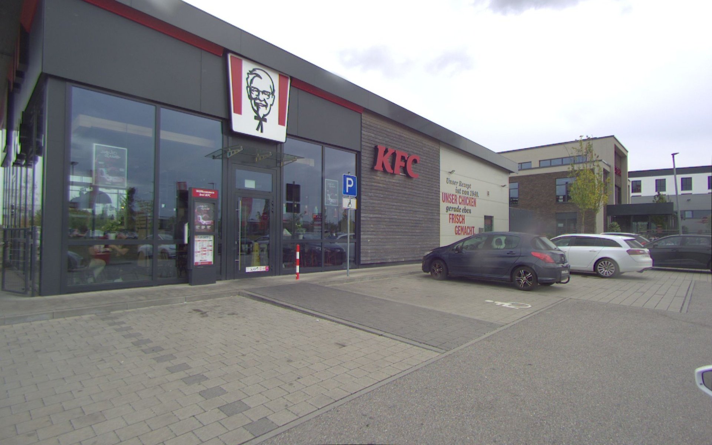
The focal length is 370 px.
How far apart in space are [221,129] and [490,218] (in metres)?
17.0

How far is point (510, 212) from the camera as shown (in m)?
24.2

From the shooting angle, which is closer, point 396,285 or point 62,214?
point 62,214

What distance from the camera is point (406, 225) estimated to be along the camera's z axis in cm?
1549

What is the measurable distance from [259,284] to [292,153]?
12.7ft

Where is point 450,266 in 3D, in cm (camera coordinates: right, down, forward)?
(277, 121, 1099)

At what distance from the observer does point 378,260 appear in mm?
14208

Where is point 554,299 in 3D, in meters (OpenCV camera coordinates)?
(4.14, 1.52, 7.74)

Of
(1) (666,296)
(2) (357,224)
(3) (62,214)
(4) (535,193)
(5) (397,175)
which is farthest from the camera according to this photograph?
(4) (535,193)

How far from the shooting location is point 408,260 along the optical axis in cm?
1509

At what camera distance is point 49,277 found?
7.06 meters

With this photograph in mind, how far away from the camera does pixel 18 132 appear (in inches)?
348

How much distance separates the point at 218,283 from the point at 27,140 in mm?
6562

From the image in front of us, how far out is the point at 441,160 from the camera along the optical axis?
58.1 ft

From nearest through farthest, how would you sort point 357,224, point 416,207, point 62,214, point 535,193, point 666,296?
point 62,214
point 666,296
point 357,224
point 416,207
point 535,193

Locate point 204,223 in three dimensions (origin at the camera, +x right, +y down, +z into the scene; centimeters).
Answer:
(-374, -4, 887)

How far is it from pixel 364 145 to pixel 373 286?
628 centimetres

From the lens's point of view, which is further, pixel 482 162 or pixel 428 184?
pixel 482 162

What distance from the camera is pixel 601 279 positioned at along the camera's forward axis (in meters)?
11.2

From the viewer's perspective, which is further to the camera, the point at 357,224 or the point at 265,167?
the point at 357,224

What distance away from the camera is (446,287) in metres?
9.02

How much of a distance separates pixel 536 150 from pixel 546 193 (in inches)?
236

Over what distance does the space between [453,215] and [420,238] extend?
335 cm
